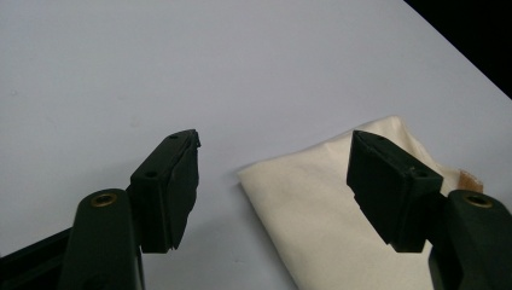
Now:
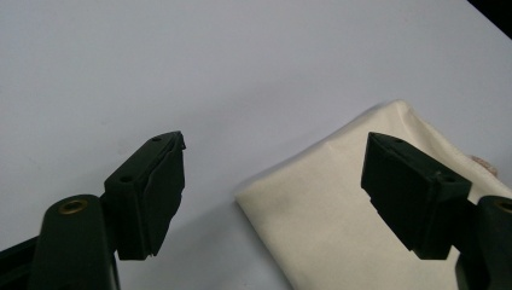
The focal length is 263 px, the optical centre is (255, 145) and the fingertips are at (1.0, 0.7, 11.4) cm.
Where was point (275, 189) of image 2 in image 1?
[277, 177]
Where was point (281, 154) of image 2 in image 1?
[284, 147]
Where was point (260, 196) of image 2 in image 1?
[262, 180]
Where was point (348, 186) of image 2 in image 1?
[342, 181]
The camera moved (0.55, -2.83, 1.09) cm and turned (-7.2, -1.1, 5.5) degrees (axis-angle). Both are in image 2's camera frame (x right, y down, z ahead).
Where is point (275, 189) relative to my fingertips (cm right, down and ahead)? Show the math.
Same point in image 1: (277, 177)
Lens distortion: small
With the camera's turn undone = (277, 177) rotated by (7.2, 1.1, -5.5) degrees = (283, 141)
Shift in y = 141 - 189 = -48 px
Pixels from centre = 141 - 145 = -4 px
Depth = (focal length · move down - pixels from centre · move ahead) / shift = (263 · (-2.83) - (-4) · 1.09) / (-48) = (-744.29 - (-4.36)) / (-48) = -739.93 / (-48) = 15.4 cm
Right of the camera = (x - centre x) · depth / focal length = (275 - 255) · 15.4 / 263 = 1.2 cm
Down from the camera = (y - centre y) · depth / focal length = (189 - 145) · 15.4 / 263 = 2.6 cm
Offset = (right, down, depth) - fingertips = (1.2, 2.6, 15.4) - (1.0, 0.7, 11.4) = (0.2, 1.9, 4.0) cm
Is that point where the fingertips would close? no
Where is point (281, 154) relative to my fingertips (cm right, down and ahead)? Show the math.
Same point in image 1: (284, 147)
Lens distortion: small
With the camera's turn undone = (284, 147) rotated by (7.2, 1.1, -5.5) degrees = (288, 111)
Shift in y = 111 - 154 = -43 px
Pixels from centre = 111 - 145 = -34 px
Depth = (focal length · move down - pixels from centre · move ahead) / shift = (263 · (-2.83) - (-34) · 1.09) / (-43) = (-744.29 - (-37.06)) / (-43) = -707.23 / (-43) = 16.4 cm
Right of the camera = (x - centre x) · depth / focal length = (281 - 255) · 16.4 / 263 = 1.6 cm
Down from the camera = (y - centre y) · depth / focal length = (154 - 145) · 16.4 / 263 = 0.6 cm
Offset = (right, down, depth) - fingertips = (1.6, 0.6, 16.4) - (1.0, 0.7, 11.4) = (0.6, -0.1, 5.0) cm
Is that point where the fingertips would close? no
